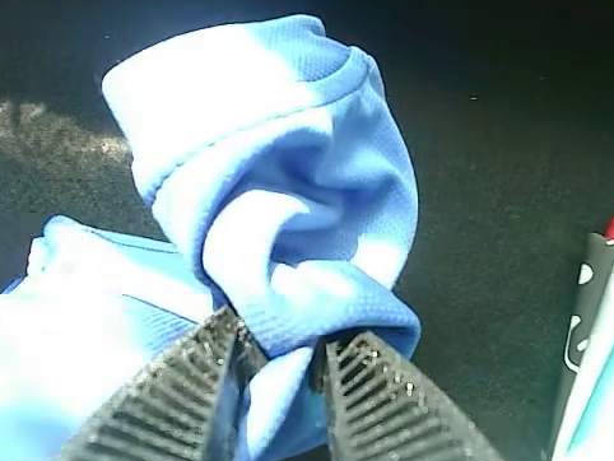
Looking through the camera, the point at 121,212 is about 315 mm away.
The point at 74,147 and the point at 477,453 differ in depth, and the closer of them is the point at 477,453.
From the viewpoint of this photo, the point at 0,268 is 314 mm away.
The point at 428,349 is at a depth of 296 mm.
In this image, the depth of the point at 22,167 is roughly 322 mm.
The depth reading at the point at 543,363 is 293 mm.
